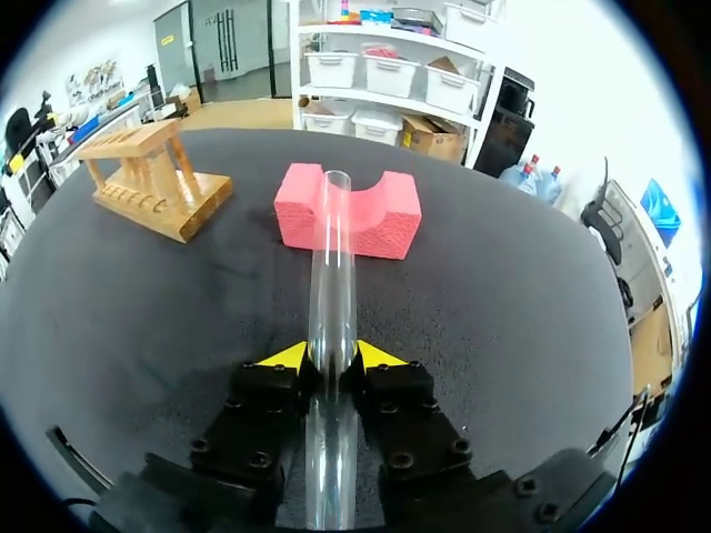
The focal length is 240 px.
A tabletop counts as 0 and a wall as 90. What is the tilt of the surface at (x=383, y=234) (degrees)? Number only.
87
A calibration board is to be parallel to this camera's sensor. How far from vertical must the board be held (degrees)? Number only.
54
